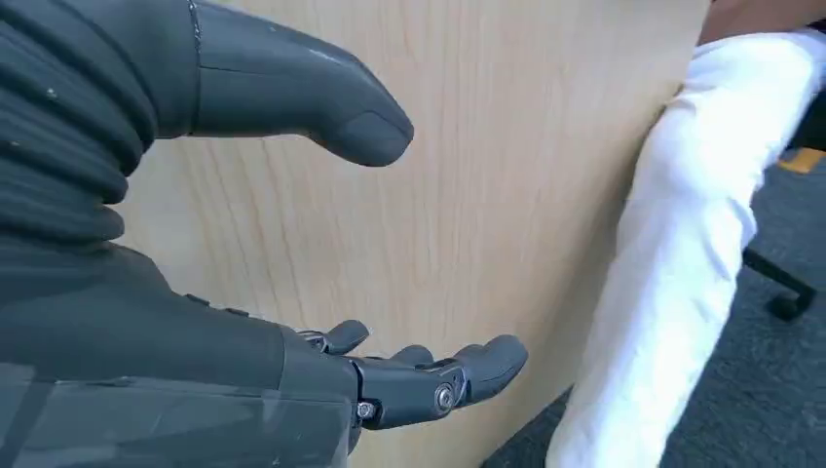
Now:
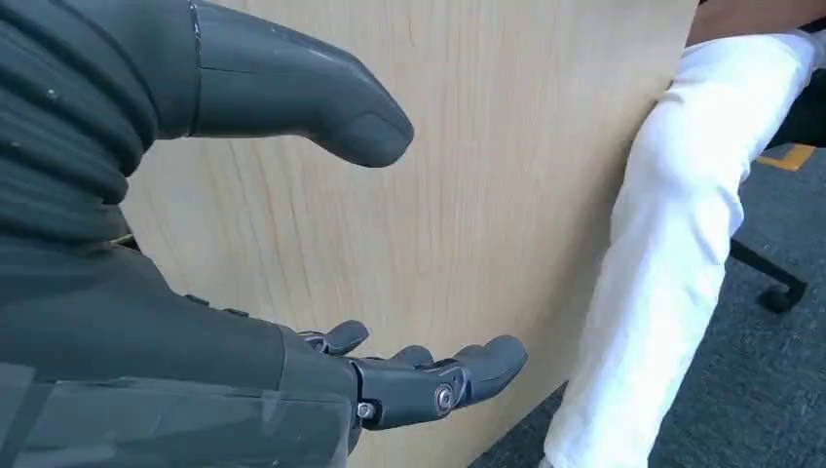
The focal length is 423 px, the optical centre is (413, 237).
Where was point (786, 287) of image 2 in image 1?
[796, 294]
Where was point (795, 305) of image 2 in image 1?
[804, 312]
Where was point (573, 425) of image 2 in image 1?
[576, 441]
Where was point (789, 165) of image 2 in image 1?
[799, 167]
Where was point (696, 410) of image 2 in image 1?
[703, 421]
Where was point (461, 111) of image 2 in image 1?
[461, 123]
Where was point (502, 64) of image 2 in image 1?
[504, 74]
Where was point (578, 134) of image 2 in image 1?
[583, 143]
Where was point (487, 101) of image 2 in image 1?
[489, 112]
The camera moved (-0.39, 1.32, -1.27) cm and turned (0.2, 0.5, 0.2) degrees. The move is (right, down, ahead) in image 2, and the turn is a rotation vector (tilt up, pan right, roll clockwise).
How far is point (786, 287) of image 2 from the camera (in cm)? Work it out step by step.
Match in image 1: (796, 294)
Lens distortion: small
Corrected for the turn = (796, 294) rotated by (-0.2, -0.5, -0.2) degrees = (790, 294)
Shift in y = 294 - 287 = 7 px, too small to triangulate
Depth by eye: about 105.0 cm
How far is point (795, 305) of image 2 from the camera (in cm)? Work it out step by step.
Match in image 1: (804, 312)
Lens distortion: small
Corrected for the turn = (804, 312) rotated by (-0.2, -0.5, -0.2) degrees = (798, 312)
Shift in y = 312 - 305 = 7 px, too small to triangulate
Depth by eye: about 106.6 cm
